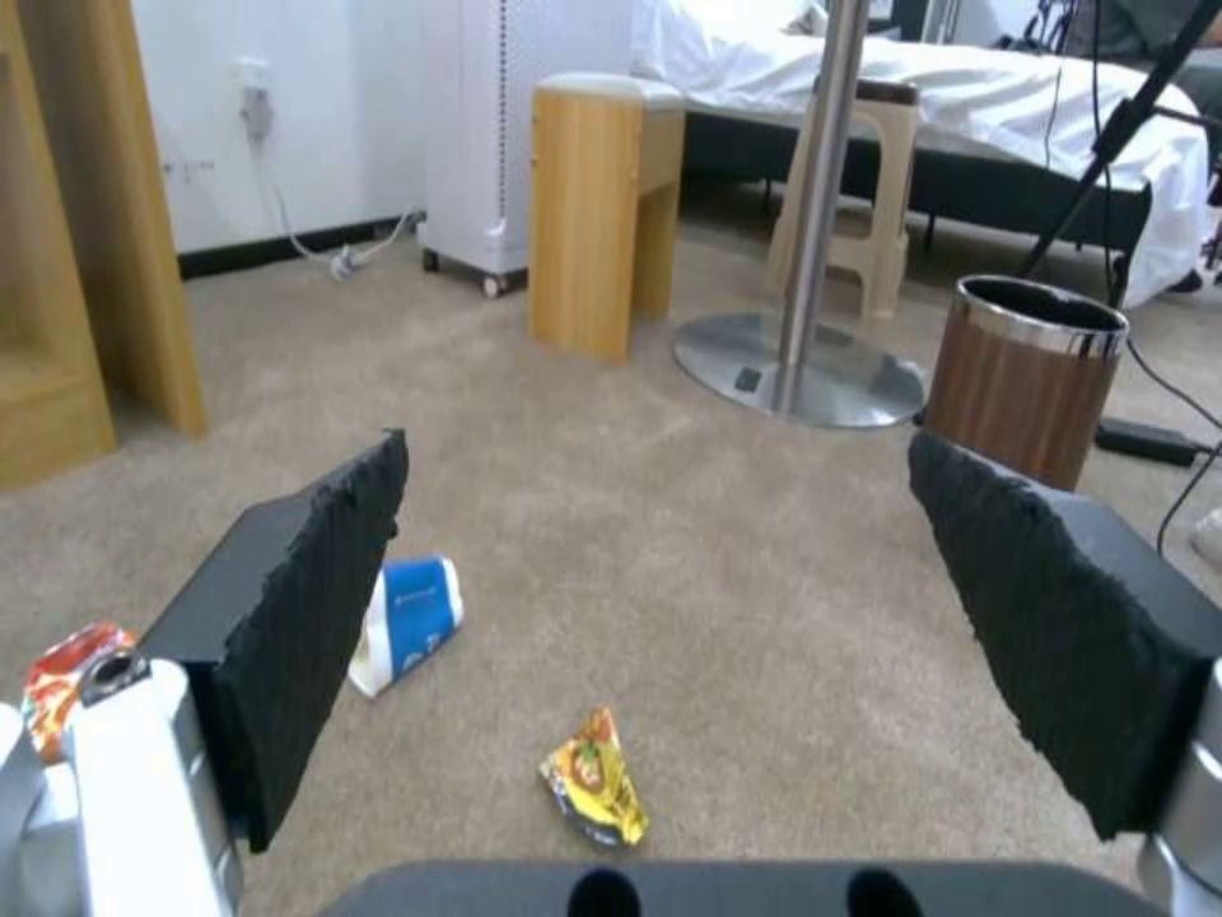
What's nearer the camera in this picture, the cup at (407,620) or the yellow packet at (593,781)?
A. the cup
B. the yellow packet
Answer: B
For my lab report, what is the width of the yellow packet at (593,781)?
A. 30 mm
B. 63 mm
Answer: B
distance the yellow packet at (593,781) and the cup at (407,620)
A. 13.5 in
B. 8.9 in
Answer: B
